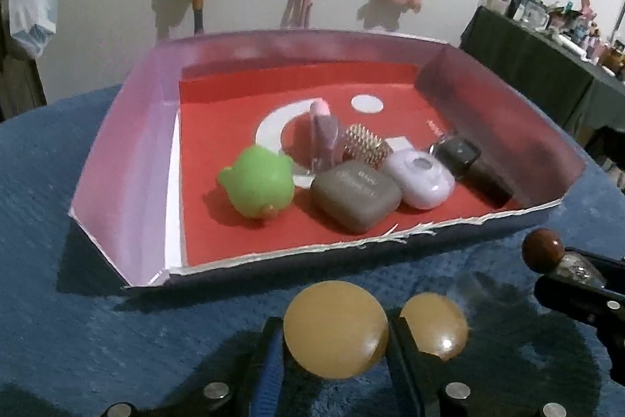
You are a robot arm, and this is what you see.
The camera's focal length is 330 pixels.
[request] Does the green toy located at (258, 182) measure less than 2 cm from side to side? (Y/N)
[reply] N
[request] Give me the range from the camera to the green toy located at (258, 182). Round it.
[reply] roughly 18 cm
